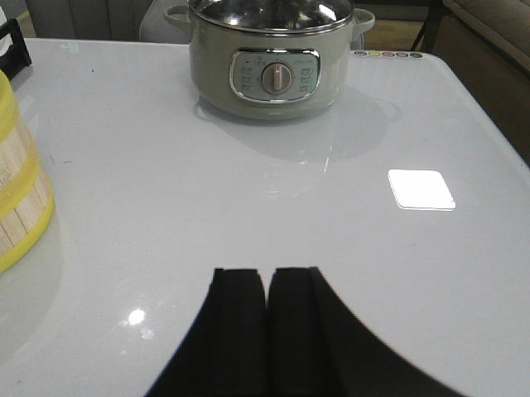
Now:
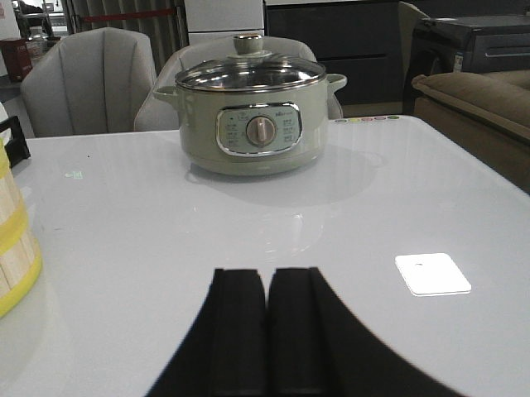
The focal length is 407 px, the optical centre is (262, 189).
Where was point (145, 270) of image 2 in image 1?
[154, 220]
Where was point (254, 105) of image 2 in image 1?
[272, 50]
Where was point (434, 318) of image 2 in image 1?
[417, 303]
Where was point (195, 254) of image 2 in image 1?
[202, 208]
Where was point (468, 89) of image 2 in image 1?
[500, 17]
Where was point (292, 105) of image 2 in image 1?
[313, 52]
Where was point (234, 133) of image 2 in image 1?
[249, 78]
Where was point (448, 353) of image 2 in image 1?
[424, 340]
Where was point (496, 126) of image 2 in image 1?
[520, 65]
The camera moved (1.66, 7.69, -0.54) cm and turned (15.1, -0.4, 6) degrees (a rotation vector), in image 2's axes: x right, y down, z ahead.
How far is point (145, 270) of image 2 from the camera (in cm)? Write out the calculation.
Same point in image 1: (154, 220)
Lens distortion: small
Corrected for the turn = (154, 220) rotated by (-15.1, 0.4, -6) degrees = (160, 344)
Disparity in y = 344 − 270 = 74 px
Pixels from centre = 344 − 189 = 155 px
Depth = (focal length × move down − pixels from centre × move ahead) ÷ disparity = (407 × 7.69 − 155 × (-0.54)) ÷ 74 = (3129.83 − (-83.7)) ÷ 74 = 3213.53 ÷ 74 = 43.4 cm
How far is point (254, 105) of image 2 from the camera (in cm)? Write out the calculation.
Same point in image 1: (272, 50)
Lens distortion: small
Corrected for the turn = (272, 50) rotated by (-15.1, 0.4, -6) degrees = (266, 162)
Disparity in y = 162 − 105 = 57 px
Pixels from centre = 162 − 189 = -27 px
Depth = (focal length × move down − pixels from centre × move ahead) ÷ disparity = (407 × 7.69 − (-27) × (-0.54)) ÷ 57 = (3129.83 − 14.58) ÷ 57 = 3115.25 ÷ 57 = 54.7 cm
